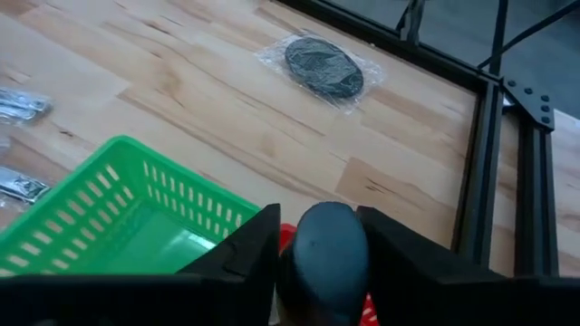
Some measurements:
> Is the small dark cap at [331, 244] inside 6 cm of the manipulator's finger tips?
Yes
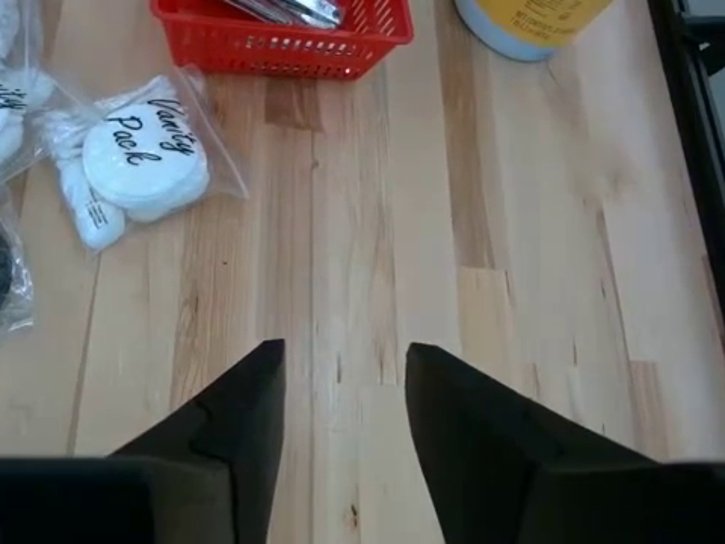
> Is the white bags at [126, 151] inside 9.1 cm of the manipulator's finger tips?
No
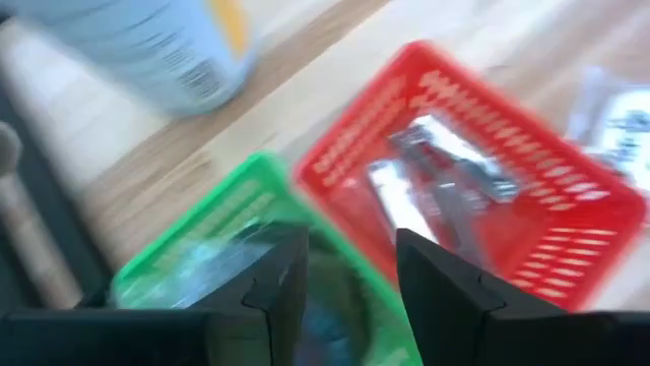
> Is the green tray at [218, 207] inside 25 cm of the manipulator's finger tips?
Yes
